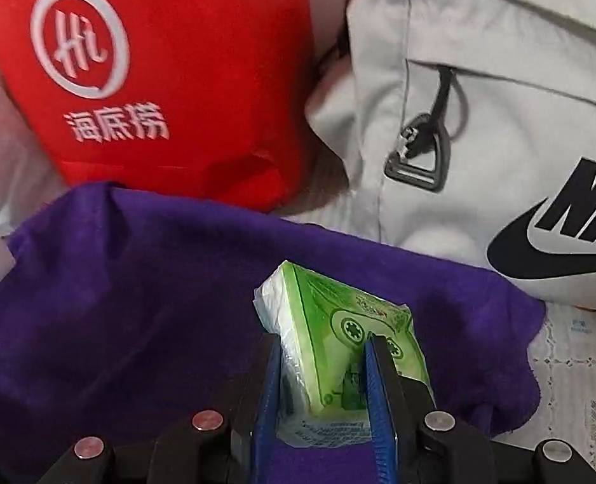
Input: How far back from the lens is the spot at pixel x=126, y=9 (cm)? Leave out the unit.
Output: 17.0
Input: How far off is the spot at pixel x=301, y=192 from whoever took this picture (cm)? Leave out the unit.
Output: 29.3
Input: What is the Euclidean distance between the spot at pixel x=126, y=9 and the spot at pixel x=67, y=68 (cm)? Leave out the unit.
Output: 7.2
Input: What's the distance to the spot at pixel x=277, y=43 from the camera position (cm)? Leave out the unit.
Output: 21.1
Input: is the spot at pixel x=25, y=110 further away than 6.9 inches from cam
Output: Yes
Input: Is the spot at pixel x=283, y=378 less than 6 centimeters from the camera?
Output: No
